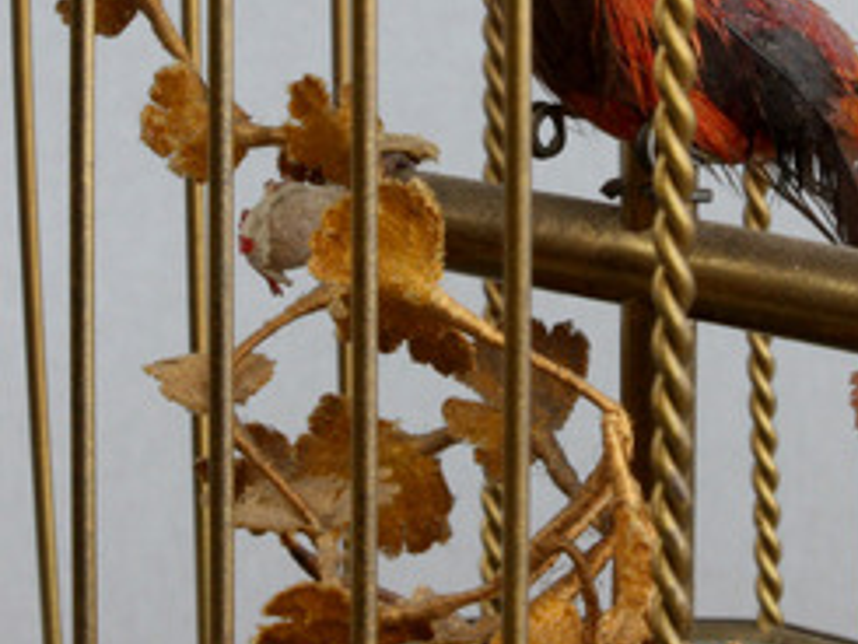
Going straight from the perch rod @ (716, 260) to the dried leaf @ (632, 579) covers 4.1 cm.
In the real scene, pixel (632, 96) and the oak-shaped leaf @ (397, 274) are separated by 4.5 cm, point to point.
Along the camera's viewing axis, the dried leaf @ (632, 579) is 45.1 cm out.
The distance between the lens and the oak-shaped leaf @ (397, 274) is 45.5 cm.
